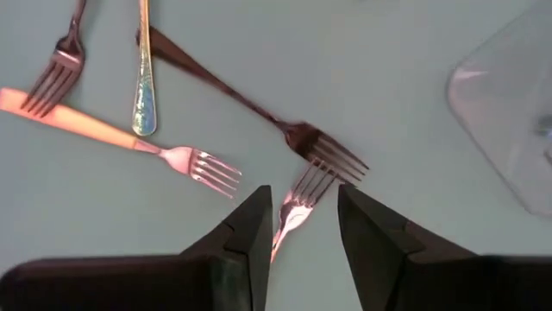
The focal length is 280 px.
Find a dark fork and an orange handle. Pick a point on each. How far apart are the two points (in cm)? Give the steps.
Dark fork: at (54, 83), depth ≈ 22.6 cm
Orange handle: at (64, 117), depth ≈ 22.3 cm
Gap across the image ≈ 3.1 cm
Depth gap = 22.6 − 22.3 = 0.3 cm
Total distance = √(gap across the image² + depth gap²) = √(3.1² + 0.3²) = 3.1 cm
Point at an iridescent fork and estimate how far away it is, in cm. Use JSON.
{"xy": [192, 162], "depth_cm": 23.0}
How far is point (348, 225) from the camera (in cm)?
9.1
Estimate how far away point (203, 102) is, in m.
0.226
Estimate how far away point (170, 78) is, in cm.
22.5
